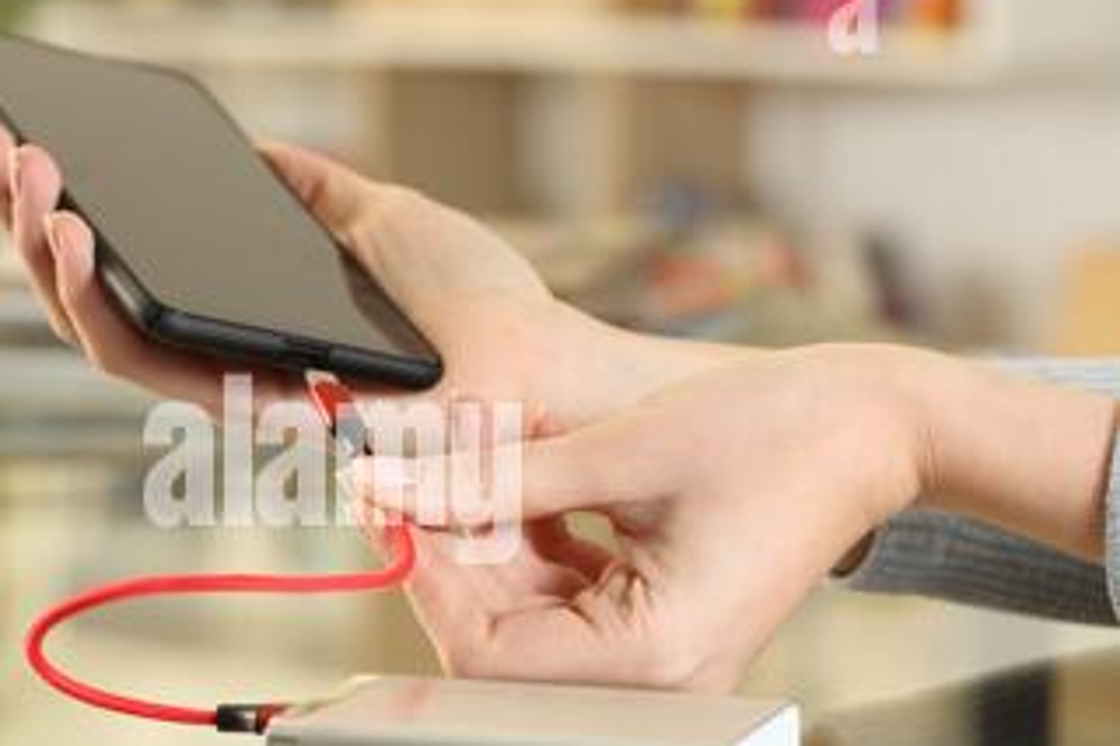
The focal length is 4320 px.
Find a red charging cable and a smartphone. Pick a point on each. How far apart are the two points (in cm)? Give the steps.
Red charging cable: pixel (222, 583), depth ≈ 97.2 cm
Smartphone: pixel (187, 211), depth ≈ 102.6 cm
Offset in the image plane ≈ 8.8 cm
Depth offset = 102.6 − 97.2 = 5.4 cm
Straight-line distance = √(offset in the image plane² + depth offset²) = √(8.8² + 5.4²) = 10.3 cm
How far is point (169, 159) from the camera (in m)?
1.06
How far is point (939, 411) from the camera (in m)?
0.94
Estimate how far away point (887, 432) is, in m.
0.93
